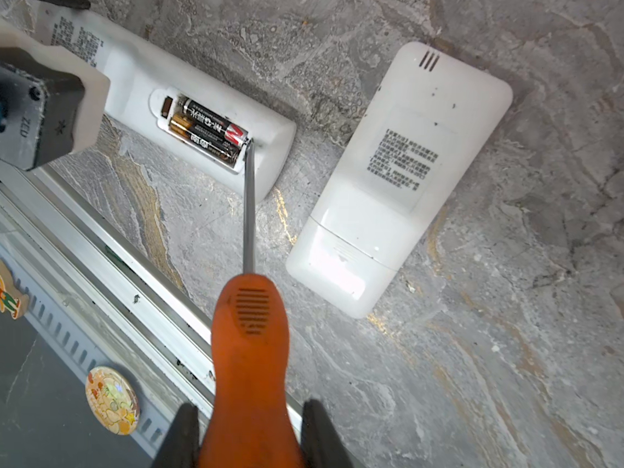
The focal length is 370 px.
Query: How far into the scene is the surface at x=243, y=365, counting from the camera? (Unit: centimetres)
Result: Looks like 9.0 cm.
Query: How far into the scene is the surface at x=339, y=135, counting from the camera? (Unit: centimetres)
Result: Looks like 20.5 cm.
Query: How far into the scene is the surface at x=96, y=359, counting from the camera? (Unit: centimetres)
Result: Looks like 28.7 cm.
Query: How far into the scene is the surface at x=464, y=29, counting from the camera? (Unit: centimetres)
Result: Looks like 18.4 cm.
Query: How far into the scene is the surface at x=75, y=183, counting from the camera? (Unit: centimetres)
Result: Looks like 25.3 cm.
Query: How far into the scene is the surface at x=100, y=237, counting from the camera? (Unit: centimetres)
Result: Looks like 25.9 cm.
